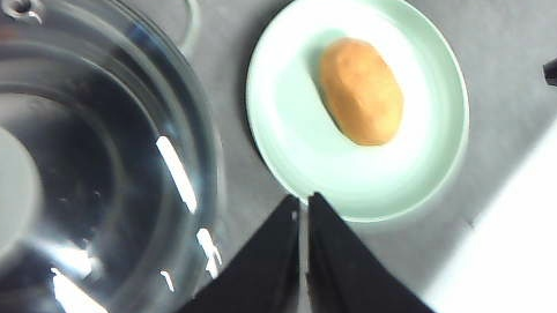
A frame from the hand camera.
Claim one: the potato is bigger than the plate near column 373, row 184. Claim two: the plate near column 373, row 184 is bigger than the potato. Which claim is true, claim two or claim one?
claim two
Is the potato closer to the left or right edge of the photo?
right
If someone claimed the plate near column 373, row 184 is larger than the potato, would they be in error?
no
